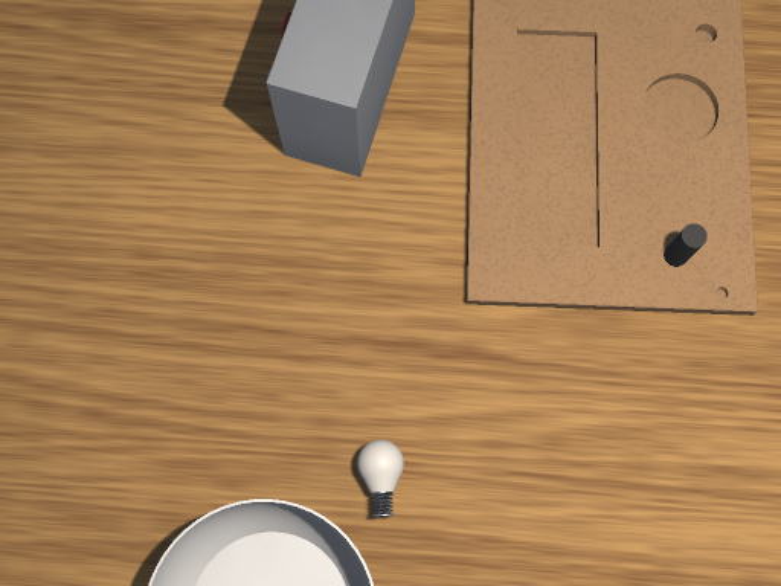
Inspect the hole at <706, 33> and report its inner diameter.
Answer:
1.2 centimetres
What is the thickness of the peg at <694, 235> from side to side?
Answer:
1.3 centimetres
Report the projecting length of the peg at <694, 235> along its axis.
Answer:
3.5 centimetres
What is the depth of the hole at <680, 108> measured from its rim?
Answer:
0.7 centimetres
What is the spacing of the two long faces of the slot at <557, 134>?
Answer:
4.6 centimetres
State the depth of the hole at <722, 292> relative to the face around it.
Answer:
0.4 centimetres
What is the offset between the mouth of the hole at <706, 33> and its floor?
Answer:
0.8 centimetres
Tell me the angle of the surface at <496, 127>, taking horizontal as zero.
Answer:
0 deg
